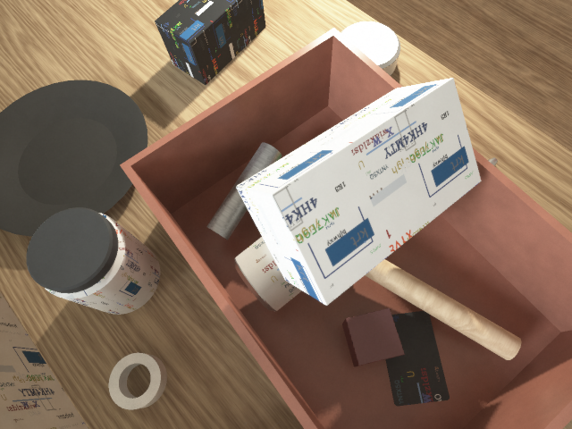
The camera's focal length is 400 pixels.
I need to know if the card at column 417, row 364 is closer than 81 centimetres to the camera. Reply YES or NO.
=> YES.
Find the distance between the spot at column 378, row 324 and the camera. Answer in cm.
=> 37.3
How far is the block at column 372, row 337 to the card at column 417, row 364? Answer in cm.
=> 7.0
